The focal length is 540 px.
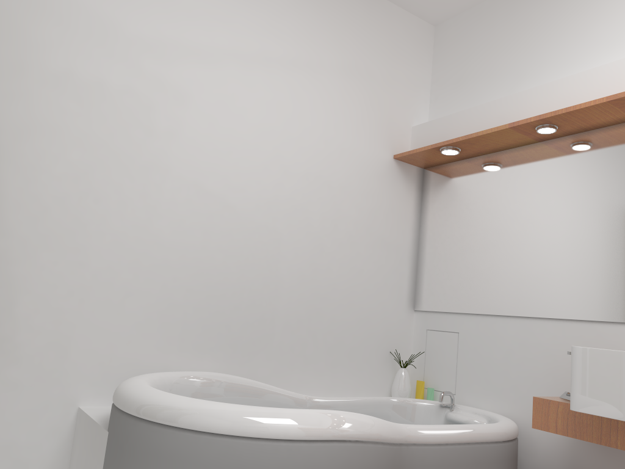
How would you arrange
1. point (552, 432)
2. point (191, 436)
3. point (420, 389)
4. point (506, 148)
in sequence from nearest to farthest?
point (191, 436) → point (552, 432) → point (506, 148) → point (420, 389)

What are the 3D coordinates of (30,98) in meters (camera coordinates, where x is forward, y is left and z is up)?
(2.14, 1.12, 0.54)

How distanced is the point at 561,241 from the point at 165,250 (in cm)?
184

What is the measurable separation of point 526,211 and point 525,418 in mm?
1009

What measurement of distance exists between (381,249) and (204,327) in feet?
3.82

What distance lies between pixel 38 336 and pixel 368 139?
1985 millimetres

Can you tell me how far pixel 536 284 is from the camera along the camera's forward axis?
2631 mm

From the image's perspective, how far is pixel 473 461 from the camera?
2.13 meters

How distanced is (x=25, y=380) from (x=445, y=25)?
3065 mm

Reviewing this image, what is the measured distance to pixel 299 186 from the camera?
285cm

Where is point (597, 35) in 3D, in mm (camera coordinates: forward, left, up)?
(2607, -1371, 960)

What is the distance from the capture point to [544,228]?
265cm

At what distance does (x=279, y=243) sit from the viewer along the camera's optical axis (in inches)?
109

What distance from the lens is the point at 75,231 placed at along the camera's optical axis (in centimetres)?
220

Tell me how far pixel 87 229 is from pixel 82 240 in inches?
2.0

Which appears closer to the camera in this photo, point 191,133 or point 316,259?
point 191,133

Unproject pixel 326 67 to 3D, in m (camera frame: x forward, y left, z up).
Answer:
(3.01, -0.08, 0.93)

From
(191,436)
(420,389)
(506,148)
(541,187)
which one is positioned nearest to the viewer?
(191,436)

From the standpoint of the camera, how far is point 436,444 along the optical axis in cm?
205

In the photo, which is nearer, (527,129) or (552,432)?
(552,432)

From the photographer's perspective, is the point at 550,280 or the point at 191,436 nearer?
the point at 191,436

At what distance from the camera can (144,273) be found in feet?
7.72

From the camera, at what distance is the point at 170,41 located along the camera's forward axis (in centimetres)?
250
